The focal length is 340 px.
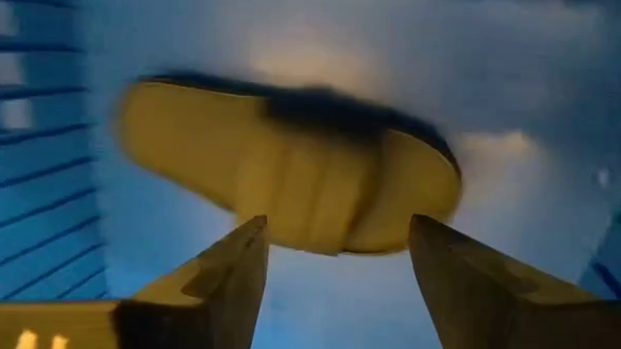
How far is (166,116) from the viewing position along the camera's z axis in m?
0.229

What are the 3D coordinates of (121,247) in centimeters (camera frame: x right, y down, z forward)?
(-18.2, 7.0, 32.4)

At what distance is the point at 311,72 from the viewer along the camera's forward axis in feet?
0.722

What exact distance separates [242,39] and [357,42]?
0.261 feet

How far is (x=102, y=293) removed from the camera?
345 mm

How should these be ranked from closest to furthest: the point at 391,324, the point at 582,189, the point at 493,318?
the point at 493,318 < the point at 582,189 < the point at 391,324

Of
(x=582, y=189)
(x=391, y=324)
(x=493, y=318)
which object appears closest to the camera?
(x=493, y=318)

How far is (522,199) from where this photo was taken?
0.665 feet

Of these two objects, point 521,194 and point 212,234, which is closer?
point 521,194

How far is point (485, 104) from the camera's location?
19.5cm

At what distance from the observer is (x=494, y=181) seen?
0.205 metres

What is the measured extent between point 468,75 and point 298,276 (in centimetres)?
19.1

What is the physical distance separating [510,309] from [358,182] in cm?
13.1

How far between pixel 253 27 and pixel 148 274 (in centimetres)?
24.8

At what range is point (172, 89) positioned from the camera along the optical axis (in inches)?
8.74

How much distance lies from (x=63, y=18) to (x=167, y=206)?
159 mm

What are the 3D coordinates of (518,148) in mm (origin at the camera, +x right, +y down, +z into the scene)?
(121, -15, 195)

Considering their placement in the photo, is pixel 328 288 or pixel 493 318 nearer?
pixel 493 318

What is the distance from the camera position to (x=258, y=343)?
31.4 cm

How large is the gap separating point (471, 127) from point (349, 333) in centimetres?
18.6

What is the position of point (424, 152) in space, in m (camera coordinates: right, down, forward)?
(0.066, -0.013, 0.195)

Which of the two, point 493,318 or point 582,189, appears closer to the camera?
point 493,318

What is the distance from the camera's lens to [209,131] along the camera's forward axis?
0.722 feet
